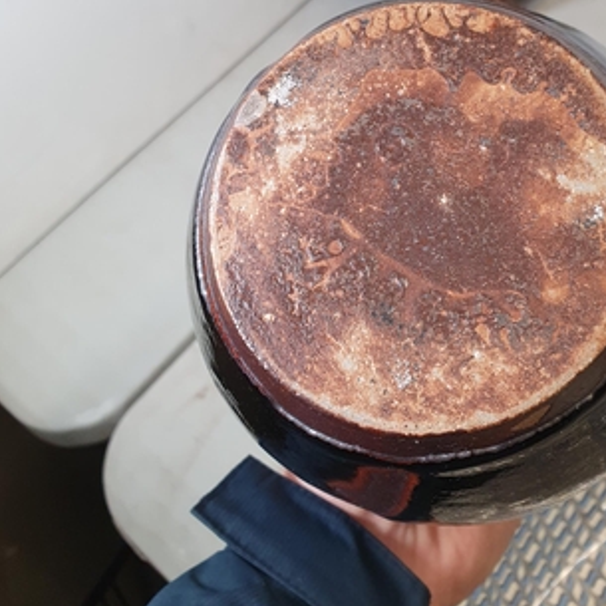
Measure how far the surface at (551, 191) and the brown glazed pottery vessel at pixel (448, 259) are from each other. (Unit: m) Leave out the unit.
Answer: 0.048
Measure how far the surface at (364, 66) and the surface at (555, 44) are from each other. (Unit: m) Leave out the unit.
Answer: 0.076
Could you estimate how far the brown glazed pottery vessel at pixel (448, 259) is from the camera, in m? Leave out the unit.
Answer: 0.549
